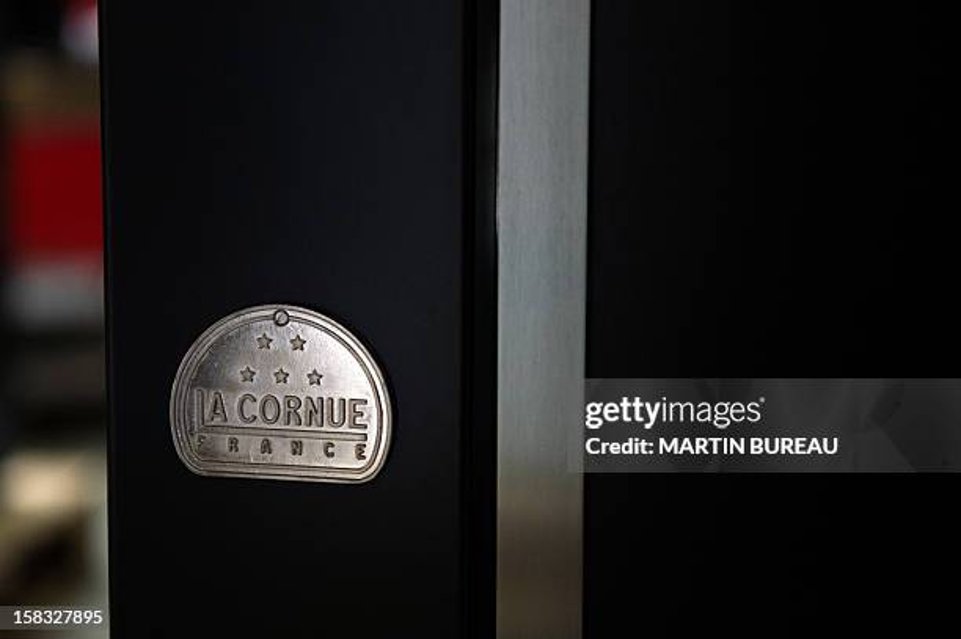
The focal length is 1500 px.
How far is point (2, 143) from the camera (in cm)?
44.3
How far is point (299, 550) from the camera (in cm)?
36.7
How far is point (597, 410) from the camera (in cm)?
37.2
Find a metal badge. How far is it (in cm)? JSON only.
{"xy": [280, 399], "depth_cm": 36.5}
